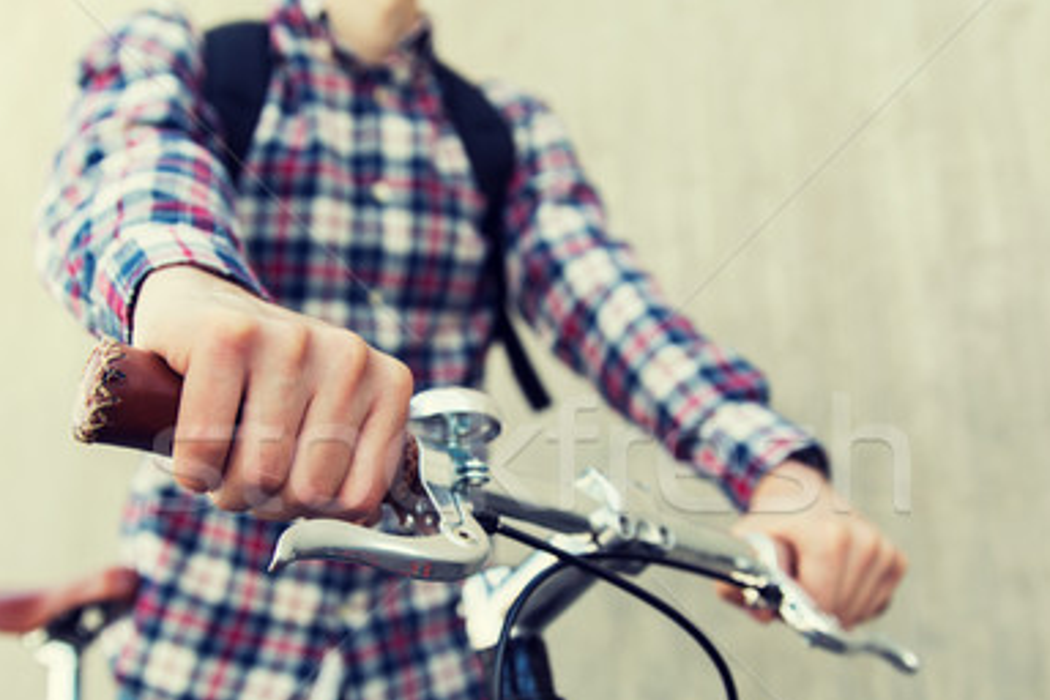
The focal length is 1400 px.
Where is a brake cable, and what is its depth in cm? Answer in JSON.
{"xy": [654, 605], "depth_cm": 67.3}
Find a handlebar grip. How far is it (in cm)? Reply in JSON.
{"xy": [151, 414], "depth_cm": 52.6}
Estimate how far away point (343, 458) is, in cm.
54.8
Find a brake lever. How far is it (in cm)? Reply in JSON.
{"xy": [416, 499], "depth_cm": 60.2}
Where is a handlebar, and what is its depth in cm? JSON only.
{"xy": [468, 507], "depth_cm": 60.5}
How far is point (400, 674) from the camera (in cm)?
97.8
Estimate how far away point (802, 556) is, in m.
0.819
